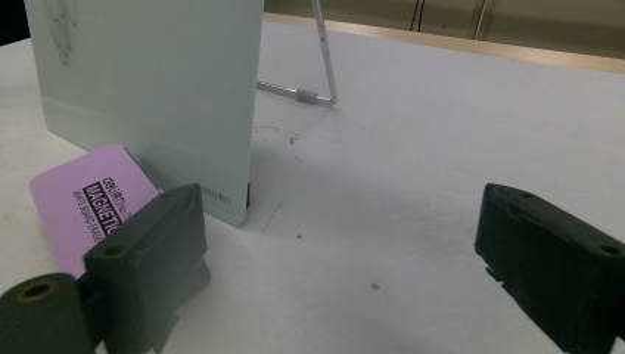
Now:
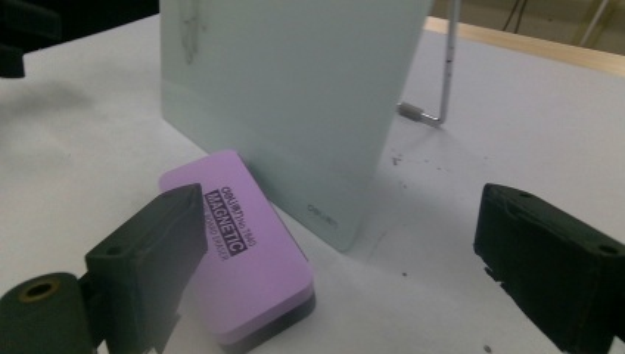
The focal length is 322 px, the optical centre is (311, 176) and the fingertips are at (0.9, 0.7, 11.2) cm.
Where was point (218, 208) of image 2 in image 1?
[97, 199]
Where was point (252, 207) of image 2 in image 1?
[135, 192]
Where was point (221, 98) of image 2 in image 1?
[102, 94]
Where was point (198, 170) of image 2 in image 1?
[76, 168]
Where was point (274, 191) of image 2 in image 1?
[163, 176]
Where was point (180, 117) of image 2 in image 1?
[63, 121]
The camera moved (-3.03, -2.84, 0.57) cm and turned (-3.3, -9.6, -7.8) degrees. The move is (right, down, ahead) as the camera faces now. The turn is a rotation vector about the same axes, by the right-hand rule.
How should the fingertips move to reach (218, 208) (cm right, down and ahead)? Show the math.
In image 1: (97, 199)
Lens distortion: small
Corrected for the turn = (97, 199) rotated by (3.3, 9.6, 7.8) degrees = (168, 156)
Parallax in y = 156 - 208 = -52 px
Pixels from centre = 156 - 176 = -20 px
Depth = (focal length × move down - pixels from centre × move ahead) / parallax = (322 × (-2.84) - (-20) × 0.57) / (-52) = (-914.48 - (-11.4)) / (-52) = -903.08 / (-52) = 17.4 cm
Right of the camera = (x - centre x) × depth / focal length = (218 - 311) × 17.4 / 322 = -5.0 cm
Down from the camera = (y - centre y) × depth / focal length = (208 - 176) × 17.4 / 322 = 1.7 cm
From the fingertips = (right, down, depth) - fingertips = (-5.0, 1.7, 17.4) - (0.9, 0.7, 11.2) = (-5.9, 1.0, 6.2) cm
Would closing now pinch that exact spot? no
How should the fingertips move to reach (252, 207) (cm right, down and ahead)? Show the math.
In image 1: (135, 192)
Lens distortion: small
Corrected for the turn = (135, 192) rotated by (3.3, 9.6, 7.8) degrees = (200, 154)
Parallax in y = 154 - 207 = -53 px
Pixels from centre = 154 - 176 = -22 px
Depth = (focal length × move down - pixels from centre × move ahead) / parallax = (322 × (-2.84) - (-22) × 0.57) / (-53) = (-914.48 - (-12.54)) / (-53) = -901.94 / (-53) = 17.0 cm
Right of the camera = (x - centre x) × depth / focal length = (252 - 311) × 17.0 / 322 = -3.1 cm
Down from the camera = (y - centre y) × depth / focal length = (207 - 176) × 17.0 / 322 = 1.6 cm
From the fingertips = (right, down, depth) - fingertips = (-3.1, 1.6, 17.0) - (0.9, 0.7, 11.2) = (-4.0, 0.9, 5.8) cm
Would closing now pinch that exact spot? no
